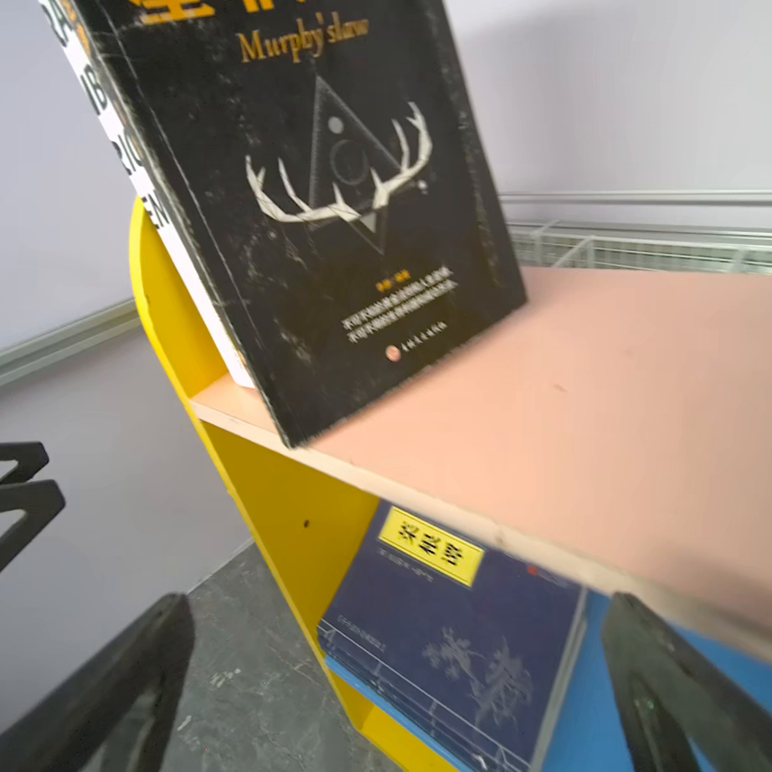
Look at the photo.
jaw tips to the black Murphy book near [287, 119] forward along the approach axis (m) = 0.135
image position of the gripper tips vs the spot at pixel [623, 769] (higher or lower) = higher
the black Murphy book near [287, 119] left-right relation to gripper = left
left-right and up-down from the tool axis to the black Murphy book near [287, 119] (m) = left by 0.039, up by 0.094
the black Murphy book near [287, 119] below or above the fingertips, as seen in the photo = above
